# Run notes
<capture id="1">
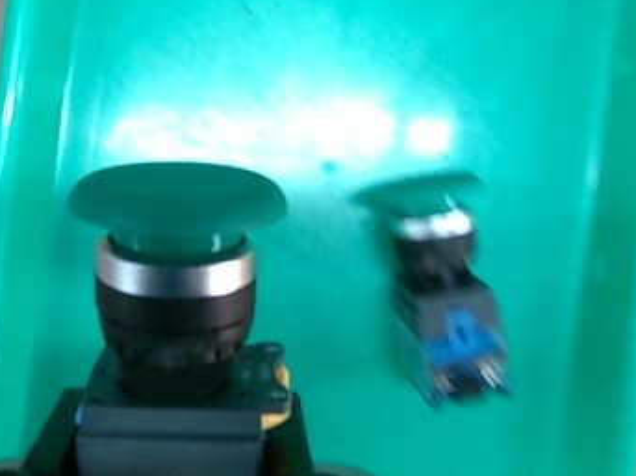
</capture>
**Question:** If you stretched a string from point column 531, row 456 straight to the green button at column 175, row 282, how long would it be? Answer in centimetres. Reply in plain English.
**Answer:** Close to 22.6 cm.

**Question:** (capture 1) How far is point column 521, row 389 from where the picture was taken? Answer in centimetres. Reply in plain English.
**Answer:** Around 30.2 cm.

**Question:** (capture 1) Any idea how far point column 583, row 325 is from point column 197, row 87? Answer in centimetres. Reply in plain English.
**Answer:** roughly 17.9 cm

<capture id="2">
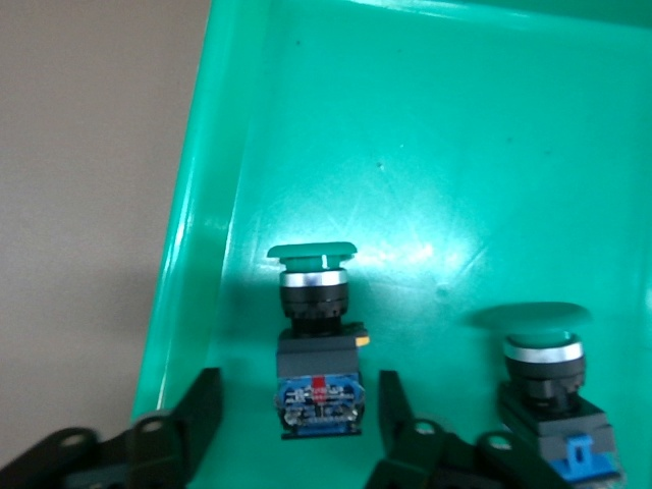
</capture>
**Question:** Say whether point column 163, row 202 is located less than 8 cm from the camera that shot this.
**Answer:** No

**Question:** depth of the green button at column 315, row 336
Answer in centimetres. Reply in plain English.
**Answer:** Its depth is about 15.7 cm.

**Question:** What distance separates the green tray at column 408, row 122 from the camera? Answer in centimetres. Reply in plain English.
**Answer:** The green tray at column 408, row 122 sits about 19.5 cm away.

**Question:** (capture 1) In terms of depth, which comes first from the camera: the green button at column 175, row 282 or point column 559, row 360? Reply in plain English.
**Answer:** It looks like the green button at column 175, row 282 is nearer.

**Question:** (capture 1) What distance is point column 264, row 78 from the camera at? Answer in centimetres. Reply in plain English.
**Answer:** That's 27.7 cm.

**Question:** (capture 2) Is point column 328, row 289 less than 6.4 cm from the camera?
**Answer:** No

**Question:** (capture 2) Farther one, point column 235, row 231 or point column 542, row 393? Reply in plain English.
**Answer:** That's point column 235, row 231.

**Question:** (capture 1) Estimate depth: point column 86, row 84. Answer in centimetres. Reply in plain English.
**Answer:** The depth is 26.8 cm.

